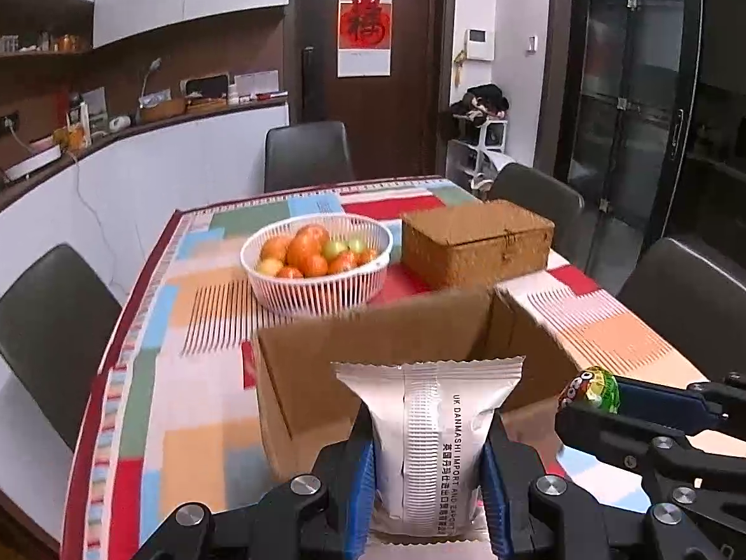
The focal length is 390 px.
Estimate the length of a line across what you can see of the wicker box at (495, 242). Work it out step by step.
Physical size ≈ 28.5 cm
Endpoints: (401, 255), (552, 235)
Size in pixels = √((552 - 401)² + (255 - 235)²) = 152 px
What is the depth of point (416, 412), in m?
0.102
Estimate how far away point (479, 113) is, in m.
2.035
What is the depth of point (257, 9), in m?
1.366
